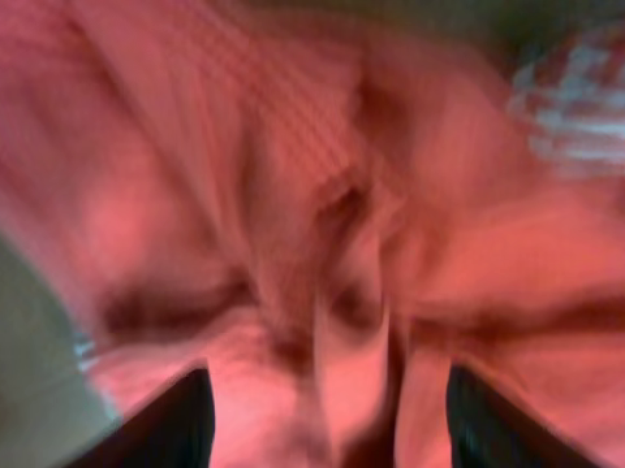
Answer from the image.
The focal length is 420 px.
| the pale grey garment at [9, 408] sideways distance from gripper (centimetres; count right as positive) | -14 |
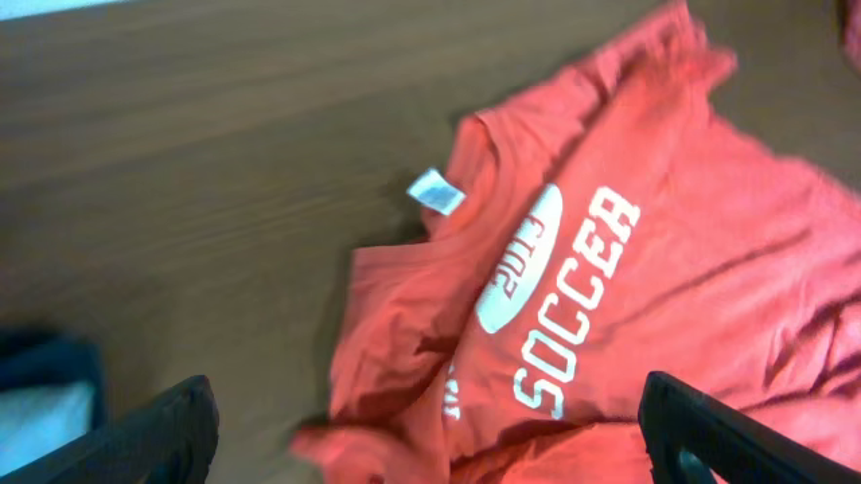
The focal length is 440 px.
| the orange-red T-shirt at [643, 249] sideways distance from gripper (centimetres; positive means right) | 20 |
